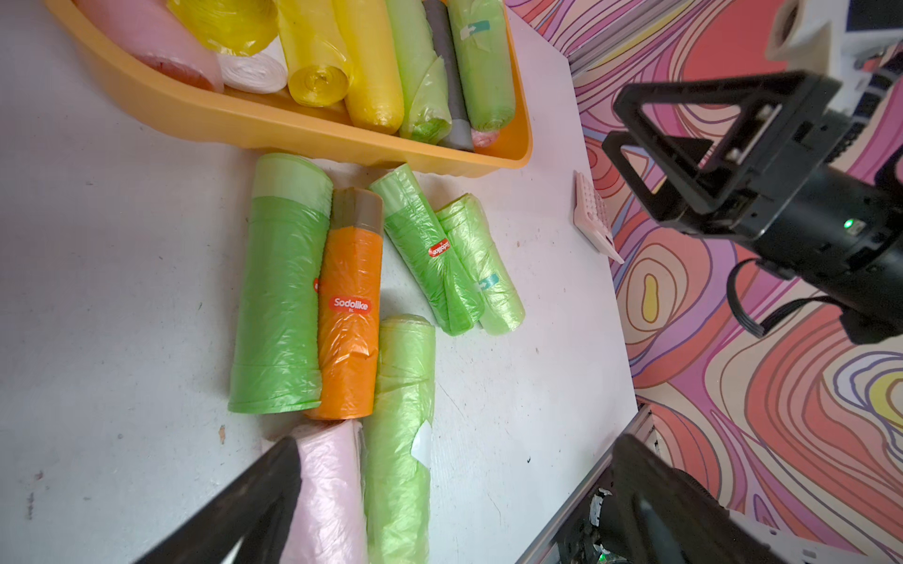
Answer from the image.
(1) In top-left-origin pixel coordinates, would checking whether the y of the pink roll at pixel (139,24) exceeds the y of the light green roll at pixel (462,218) return true? Format: JSON
Solution: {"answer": "no"}
(2) Filling the blank in 'the light green roll at pixel (462,218) is to the ___ of the pink roll at pixel (139,24)', which word makes it false, right or left? Format: JSON
Solution: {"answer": "left"}
(3) If paper is unrolled rightward across the image from beyond both, which of the pink roll at pixel (139,24) or the light green roll at pixel (462,218) vanishes under it second? Format: JSON
Solution: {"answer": "the light green roll"}
